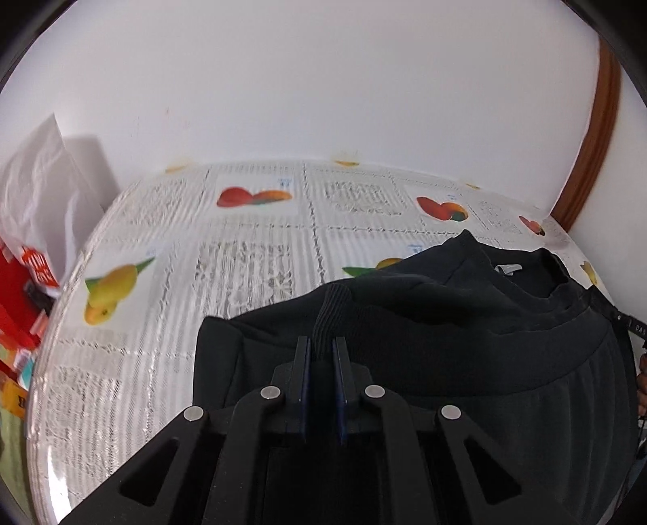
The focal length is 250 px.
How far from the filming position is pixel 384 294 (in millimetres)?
143

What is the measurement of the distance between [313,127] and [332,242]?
0.612 ft

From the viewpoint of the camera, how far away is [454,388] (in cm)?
13.1

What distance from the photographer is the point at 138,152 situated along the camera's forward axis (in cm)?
25.5

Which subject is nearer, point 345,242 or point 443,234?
point 345,242

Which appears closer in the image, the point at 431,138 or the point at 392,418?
the point at 392,418

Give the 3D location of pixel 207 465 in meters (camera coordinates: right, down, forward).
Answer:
(-0.031, 0.051, 0.050)

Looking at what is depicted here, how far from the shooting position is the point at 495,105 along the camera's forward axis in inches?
9.84

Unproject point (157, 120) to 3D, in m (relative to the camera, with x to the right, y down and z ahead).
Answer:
(-0.219, -0.217, 0.229)

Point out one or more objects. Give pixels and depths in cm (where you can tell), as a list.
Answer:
- small white label (508,269): 21.1 cm
- black sweatshirt (465,323): 15.5 cm
- white plastic bag (45,181)
- white lace-patterned tablecloth (251,258)

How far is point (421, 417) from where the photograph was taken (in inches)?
2.68

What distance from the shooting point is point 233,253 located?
0.624 feet

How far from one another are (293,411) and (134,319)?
0.465 feet

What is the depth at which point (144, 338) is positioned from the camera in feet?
0.433

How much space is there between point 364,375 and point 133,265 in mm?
199

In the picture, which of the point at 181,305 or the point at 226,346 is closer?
the point at 226,346

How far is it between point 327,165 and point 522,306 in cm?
28.7

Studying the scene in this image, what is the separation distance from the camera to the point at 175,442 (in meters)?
0.051
